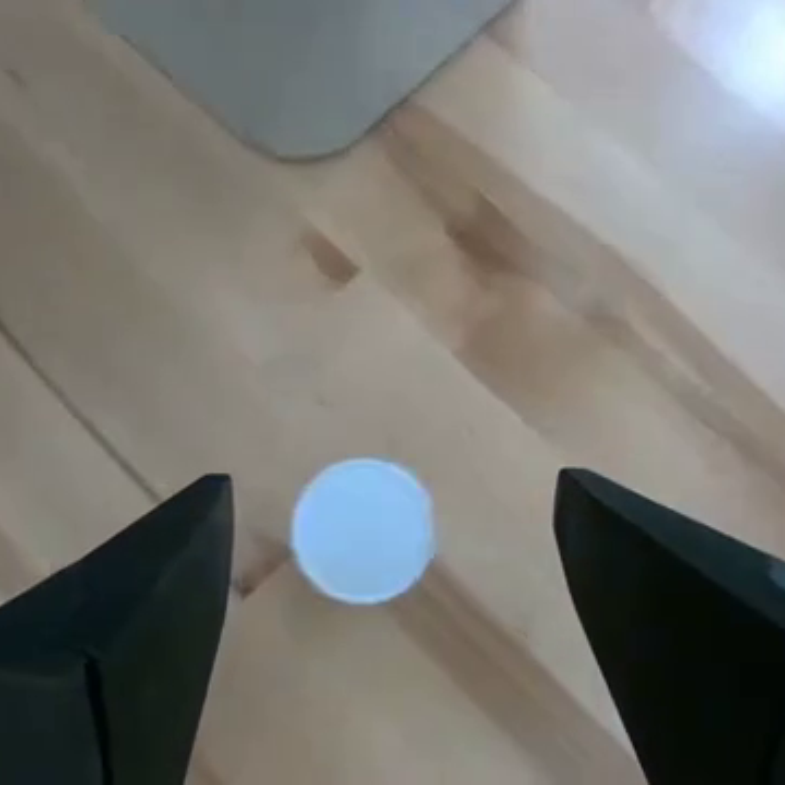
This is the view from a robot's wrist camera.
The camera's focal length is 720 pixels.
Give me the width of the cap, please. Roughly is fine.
A gripper closing on the cap needs an opening of about 1 inch.
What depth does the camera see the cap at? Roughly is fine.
The cap has a depth from the camera of 5 inches.
